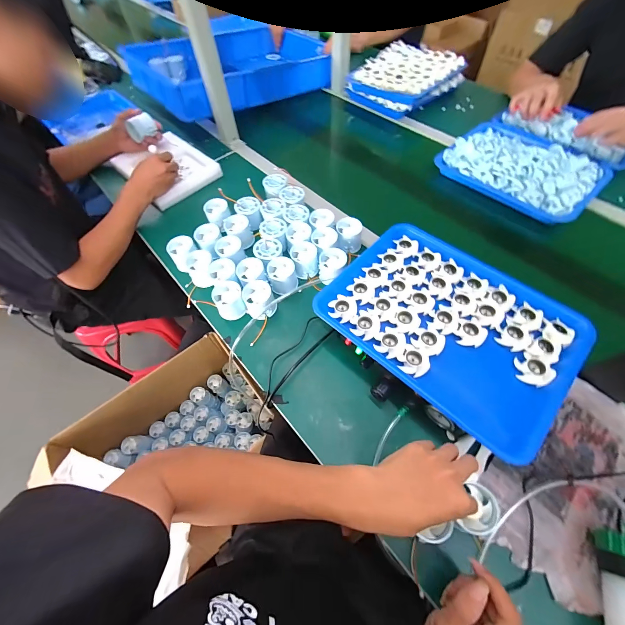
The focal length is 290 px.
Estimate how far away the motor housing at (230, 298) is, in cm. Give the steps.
Endpoints: (229, 280), (229, 321)
Actual size ≈ 7.4 cm
Apparent size = 321 - 280 = 41 px
Depth = focal length · actual size / apparent size = 290 · 7.4 / 41 = 52.3 cm
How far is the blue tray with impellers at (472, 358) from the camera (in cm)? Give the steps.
Endpoints: (355, 259), (558, 414)
Actual size ≈ 39.0 cm
Apparent size = √((558 - 355)² + (414 - 259)²) = 255 px
Depth = focal length · actual size / apparent size = 290 · 39.0 / 255 = 44.4 cm
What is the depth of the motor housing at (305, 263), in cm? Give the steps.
Endpoints: (303, 241), (303, 279)
Actual size ≈ 7.7 cm
Apparent size = 279 - 241 = 38 px
Depth = focal length · actual size / apparent size = 290 · 7.7 / 38 = 58.8 cm
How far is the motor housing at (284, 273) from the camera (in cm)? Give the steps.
Endpoints: (277, 257), (285, 293)
Actual size ≈ 7.3 cm
Apparent size = √((285 - 277)² + (293 - 257)²) = 37 px
Depth = focal length · actual size / apparent size = 290 · 7.3 / 37 = 57.2 cm
